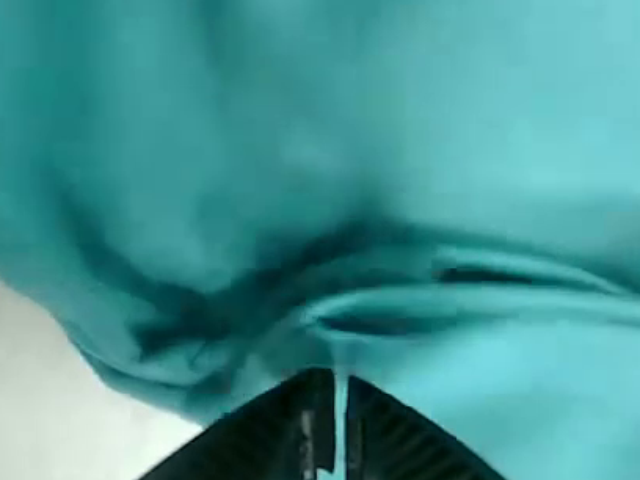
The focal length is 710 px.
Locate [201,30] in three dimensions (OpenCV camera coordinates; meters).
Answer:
(-0.023, -0.040, 0.143)

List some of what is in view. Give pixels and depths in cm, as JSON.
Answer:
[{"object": "teal shirt", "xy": [372, 121], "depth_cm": 14.7}]

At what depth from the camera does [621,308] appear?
161mm

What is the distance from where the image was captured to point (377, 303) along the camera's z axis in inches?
6.15

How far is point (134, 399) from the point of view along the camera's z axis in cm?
17.0

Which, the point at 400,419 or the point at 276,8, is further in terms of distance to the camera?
the point at 276,8

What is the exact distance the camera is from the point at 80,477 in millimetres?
178

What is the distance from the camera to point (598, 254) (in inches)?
6.24

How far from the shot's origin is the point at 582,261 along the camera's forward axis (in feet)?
0.523

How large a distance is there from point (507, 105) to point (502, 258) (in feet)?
0.110

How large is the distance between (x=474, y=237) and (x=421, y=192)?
16 mm

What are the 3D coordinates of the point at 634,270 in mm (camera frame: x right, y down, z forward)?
(73, 7, 160)

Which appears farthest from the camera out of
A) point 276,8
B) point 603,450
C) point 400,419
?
point 603,450

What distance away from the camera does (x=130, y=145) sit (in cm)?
14.8

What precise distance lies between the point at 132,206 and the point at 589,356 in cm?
10.9

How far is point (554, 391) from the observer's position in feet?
0.544

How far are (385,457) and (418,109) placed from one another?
74 millimetres

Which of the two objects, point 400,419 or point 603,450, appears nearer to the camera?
point 400,419
